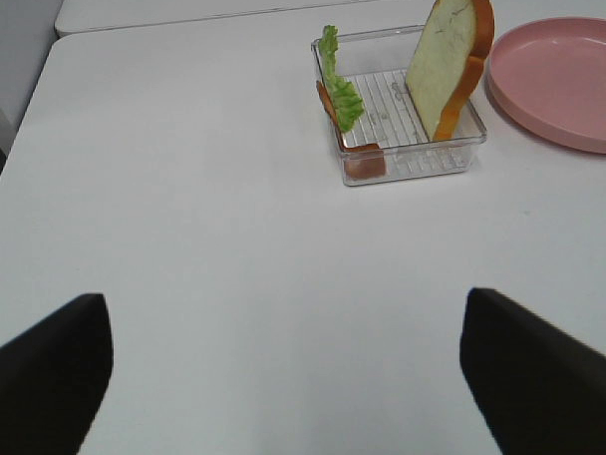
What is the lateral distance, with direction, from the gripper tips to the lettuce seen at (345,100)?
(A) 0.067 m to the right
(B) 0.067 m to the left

A

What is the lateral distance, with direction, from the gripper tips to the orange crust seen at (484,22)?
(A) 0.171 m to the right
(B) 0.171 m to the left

A

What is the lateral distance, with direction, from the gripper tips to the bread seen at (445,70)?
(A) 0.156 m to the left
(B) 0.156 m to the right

B

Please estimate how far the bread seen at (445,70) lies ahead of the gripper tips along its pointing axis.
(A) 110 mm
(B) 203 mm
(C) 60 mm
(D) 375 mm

D

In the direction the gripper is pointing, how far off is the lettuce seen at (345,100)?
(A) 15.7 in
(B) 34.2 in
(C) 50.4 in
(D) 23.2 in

A

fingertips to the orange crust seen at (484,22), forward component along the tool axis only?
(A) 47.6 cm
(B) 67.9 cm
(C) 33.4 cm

C

